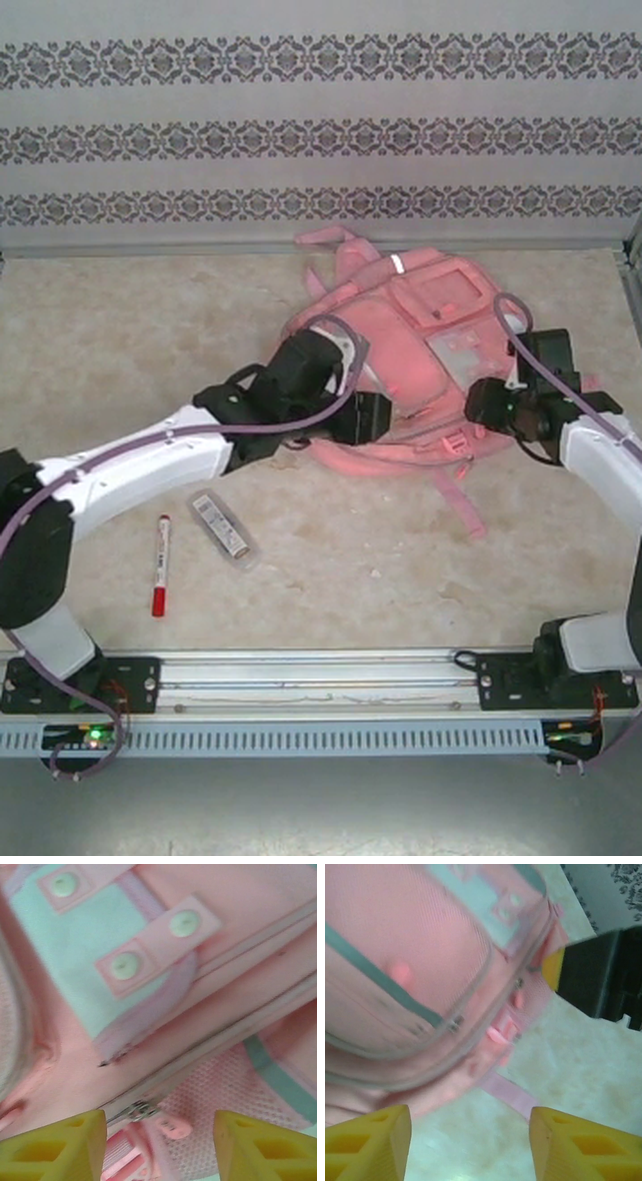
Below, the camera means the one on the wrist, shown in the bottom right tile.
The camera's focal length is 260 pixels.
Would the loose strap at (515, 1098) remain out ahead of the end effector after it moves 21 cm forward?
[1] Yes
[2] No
2

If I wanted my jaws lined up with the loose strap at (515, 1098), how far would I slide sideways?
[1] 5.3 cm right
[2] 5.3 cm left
1

